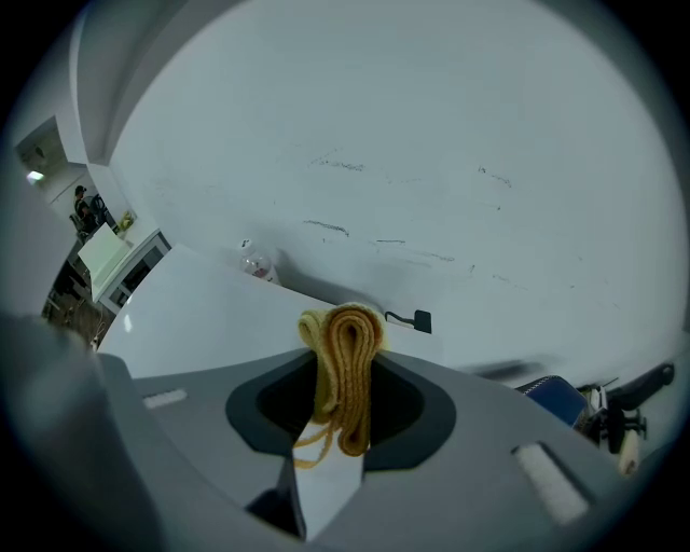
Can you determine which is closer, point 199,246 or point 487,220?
point 487,220

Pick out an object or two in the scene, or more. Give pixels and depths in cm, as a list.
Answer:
- folded yellow cloth (348, 334): 8.6 cm

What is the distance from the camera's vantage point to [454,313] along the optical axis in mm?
293

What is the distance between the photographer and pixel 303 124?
0.507 feet

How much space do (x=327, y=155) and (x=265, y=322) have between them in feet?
0.667

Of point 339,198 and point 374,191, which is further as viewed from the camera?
point 339,198

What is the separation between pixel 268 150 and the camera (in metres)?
0.190

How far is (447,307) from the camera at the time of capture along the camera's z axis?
289mm

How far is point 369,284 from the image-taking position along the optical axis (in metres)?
0.319

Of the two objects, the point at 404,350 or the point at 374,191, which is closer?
the point at 404,350

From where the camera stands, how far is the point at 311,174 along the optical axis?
20.0 centimetres

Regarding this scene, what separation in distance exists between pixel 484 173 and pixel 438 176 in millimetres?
53

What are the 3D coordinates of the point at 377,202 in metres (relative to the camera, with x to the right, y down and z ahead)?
(0.043, -0.091, 0.200)

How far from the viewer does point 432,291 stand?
0.897 ft

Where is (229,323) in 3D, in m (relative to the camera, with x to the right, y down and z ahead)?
(-0.116, 0.052, 0.139)

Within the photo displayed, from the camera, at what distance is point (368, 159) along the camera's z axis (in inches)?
6.52

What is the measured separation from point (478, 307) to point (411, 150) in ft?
0.976

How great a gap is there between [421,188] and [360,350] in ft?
0.603
